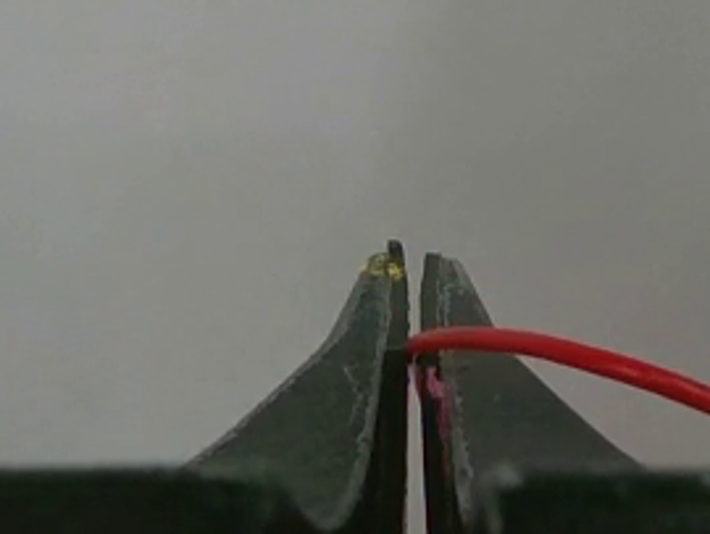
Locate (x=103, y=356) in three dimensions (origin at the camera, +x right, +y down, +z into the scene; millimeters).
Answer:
(-119, 41, 507)

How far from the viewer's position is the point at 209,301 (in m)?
0.50

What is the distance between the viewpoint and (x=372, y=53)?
448 mm

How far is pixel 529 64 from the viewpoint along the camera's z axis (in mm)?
468

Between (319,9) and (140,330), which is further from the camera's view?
(140,330)

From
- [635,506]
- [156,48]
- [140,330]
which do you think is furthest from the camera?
[140,330]

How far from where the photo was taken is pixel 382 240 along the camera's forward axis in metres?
0.51

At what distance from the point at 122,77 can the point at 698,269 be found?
0.33m

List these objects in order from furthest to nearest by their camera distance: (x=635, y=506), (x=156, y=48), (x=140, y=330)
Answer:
(x=140, y=330) > (x=156, y=48) > (x=635, y=506)

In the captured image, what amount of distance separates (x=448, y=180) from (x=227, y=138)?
10.9 centimetres

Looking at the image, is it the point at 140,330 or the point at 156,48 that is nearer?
the point at 156,48

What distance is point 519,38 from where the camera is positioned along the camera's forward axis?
45.8 cm

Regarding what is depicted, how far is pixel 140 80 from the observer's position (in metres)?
0.43

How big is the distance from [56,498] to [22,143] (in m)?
0.42

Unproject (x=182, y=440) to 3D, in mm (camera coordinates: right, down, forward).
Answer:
(-87, 87, 548)

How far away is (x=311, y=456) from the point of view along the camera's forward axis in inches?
3.22

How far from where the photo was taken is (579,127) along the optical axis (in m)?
0.49

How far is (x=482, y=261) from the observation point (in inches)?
20.78

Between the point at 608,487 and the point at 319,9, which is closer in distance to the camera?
the point at 608,487

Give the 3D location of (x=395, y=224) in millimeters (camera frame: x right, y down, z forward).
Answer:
(20, -21, 502)

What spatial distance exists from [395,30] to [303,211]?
0.10 meters

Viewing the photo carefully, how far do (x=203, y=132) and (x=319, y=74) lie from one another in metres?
0.06

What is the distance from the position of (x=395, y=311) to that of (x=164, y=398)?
426mm
